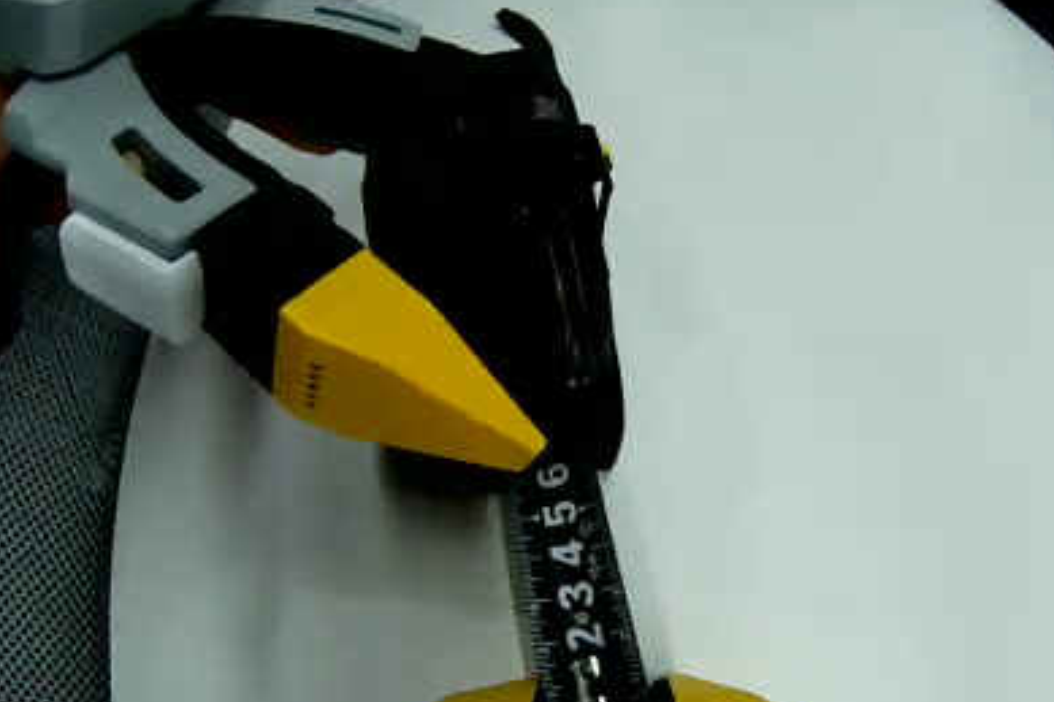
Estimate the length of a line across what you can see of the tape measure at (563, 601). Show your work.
Physical size ≈ 2.1 cm
Opposite edges: (521, 612), (621, 587)
Size in the image = √((621 − 521)² + (612 − 587)²) = 103 px
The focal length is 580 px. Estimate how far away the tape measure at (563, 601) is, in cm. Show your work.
Depth = focal length × physical size / size in the image = 580 × 2.1 / 103 = 11.8 cm
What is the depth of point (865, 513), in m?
0.14
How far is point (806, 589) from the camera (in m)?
0.13
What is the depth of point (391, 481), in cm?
15.3
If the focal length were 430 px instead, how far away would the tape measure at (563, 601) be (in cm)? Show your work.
Depth = focal length × physical size / size in the image = 430 × 2.1 / 103 = 8.8 cm
